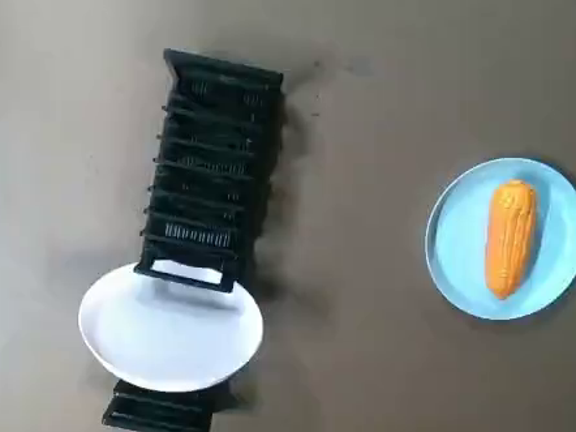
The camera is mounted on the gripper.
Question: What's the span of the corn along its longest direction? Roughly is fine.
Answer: Roughly 13 cm.

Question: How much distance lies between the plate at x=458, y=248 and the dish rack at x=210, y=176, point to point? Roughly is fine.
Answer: 30 cm

